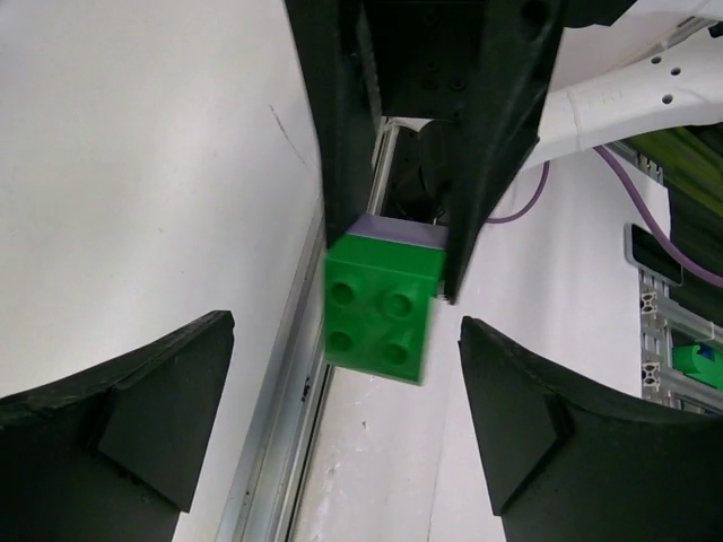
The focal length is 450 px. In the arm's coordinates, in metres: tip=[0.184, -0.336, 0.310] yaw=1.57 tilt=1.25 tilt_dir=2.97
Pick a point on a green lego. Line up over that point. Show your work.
Green lego: pixel (382, 282)
Where the gripper would land: (343, 324)
Gap right in the image ≈ -0.002 m
Gap up in the image ≈ 0.005 m
Image right, in the arm's axes = (cos(yaw), sin(yaw)) = (cos(1.57), sin(1.57)) = (0.001, 1.000)
Image up, in the arm's axes = (-sin(yaw), cos(yaw)) = (-1.000, 0.001)
Move = gap right × image right + gap up × image up = -0.002 × (0.001, 1.000) + 0.005 × (-1.000, 0.001) = (-0.005, -0.002) m
New position = tip + move = (0.184, -0.336) + (-0.005, -0.002) = (0.179, -0.338) m
Length of the move = √((-0.005)² + (-0.002)²) = 0.005 m
Lined up before moving (within 0.02 m)? 0.005 < 0.02, so yes
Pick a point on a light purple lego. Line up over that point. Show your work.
Light purple lego: pixel (373, 226)
Where the gripper would land: (343, 324)
Gap right in the image ≈ 0.002 m
Gap up in the image ≈ 0.030 m
Image right, in the arm's axes = (cos(yaw), sin(yaw)) = (cos(1.57), sin(1.57)) = (0.001, 1.000)
Image up, in the arm's axes = (-sin(yaw), cos(yaw)) = (-1.000, 0.001)
Move = gap right × image right + gap up × image up = 0.002 × (0.001, 1.000) + 0.030 × (-1.000, 0.001) = (-0.030, 0.002) m
New position = tip + move = (0.184, -0.336) + (-0.030, 0.002) = (0.154, -0.334) m
Length of the move = √((-0.030)² + 0.002²) = 0.030 m
Lined up before moving (within 0.02 m)? 0.030 ≥ 0.02, so no
